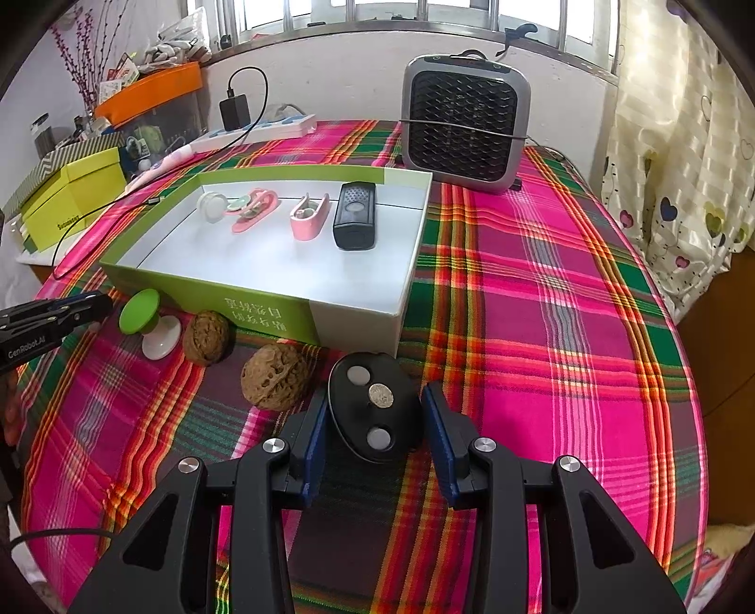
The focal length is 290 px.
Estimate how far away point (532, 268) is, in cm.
18.4
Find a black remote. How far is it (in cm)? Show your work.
Pixel: (355, 214)
Edges: (335, 216), (375, 216)
Size in the image = 375 - 335 = 40 px
Real size: about 2.7 cm
Distance from the camera = focal length * real size / size in the image = 290 * 2.7 / 40 = 19.6 cm
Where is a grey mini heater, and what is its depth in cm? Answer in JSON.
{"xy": [465, 114], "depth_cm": 19.6}
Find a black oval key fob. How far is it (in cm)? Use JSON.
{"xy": [376, 410], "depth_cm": 10.2}
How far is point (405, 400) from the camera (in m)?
0.11
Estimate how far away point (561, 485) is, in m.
0.06
